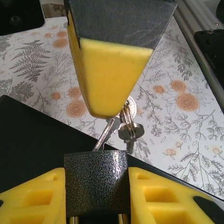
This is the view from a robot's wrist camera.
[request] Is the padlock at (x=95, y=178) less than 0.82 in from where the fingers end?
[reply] Yep
